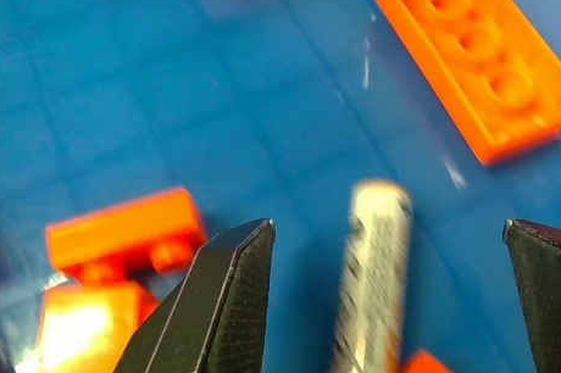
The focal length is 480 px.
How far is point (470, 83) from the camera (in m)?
0.128
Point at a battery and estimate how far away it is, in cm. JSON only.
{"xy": [367, 288], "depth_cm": 10.6}
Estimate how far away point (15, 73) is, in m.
0.141
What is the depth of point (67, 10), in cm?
15.1
